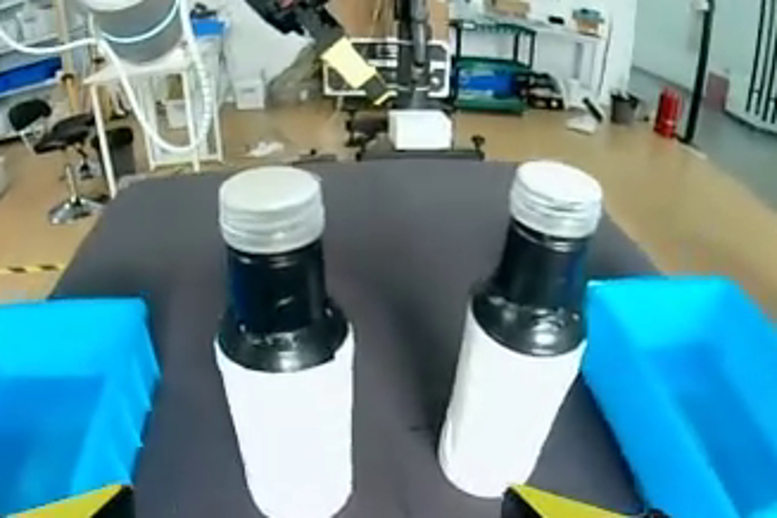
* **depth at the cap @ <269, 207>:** 0.17 meters
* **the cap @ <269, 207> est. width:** 0.04 meters
